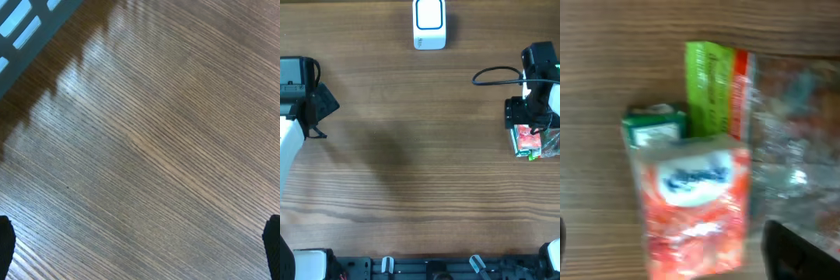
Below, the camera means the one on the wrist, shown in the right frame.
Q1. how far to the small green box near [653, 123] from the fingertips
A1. 2.2 inches

